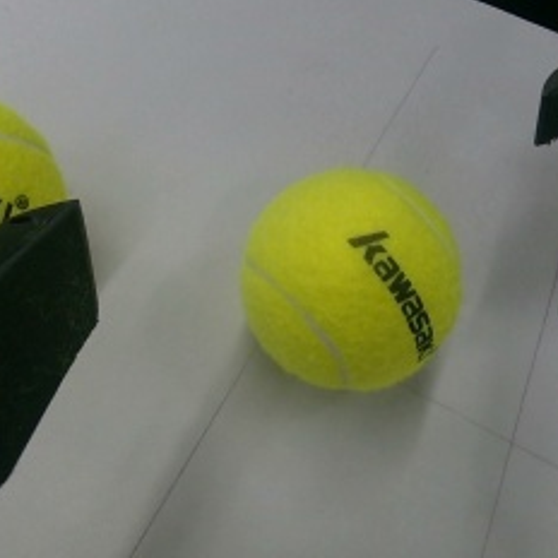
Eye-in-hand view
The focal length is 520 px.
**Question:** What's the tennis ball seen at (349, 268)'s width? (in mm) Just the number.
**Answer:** 60

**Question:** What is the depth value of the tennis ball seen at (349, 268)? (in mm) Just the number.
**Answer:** 130

